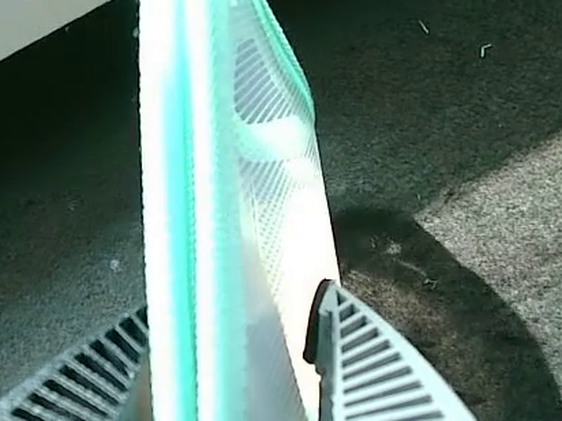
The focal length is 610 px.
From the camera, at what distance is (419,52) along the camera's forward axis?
0.27m

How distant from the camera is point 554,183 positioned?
0.752ft

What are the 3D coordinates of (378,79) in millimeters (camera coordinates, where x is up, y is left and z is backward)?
(56, -42, -268)

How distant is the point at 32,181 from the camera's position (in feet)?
0.94

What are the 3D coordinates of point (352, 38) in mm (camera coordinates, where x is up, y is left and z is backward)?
(78, -32, -284)

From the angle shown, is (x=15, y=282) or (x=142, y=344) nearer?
(x=142, y=344)

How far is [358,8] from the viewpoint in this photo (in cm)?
29.2

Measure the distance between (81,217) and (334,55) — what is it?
13.6 cm

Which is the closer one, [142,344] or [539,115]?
[142,344]

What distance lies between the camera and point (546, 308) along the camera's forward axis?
0.690ft

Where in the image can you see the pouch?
[213,160]

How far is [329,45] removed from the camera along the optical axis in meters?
0.29

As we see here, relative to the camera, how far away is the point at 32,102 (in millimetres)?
314

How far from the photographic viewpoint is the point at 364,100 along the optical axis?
26.6 centimetres

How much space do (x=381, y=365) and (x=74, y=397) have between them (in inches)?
1.99
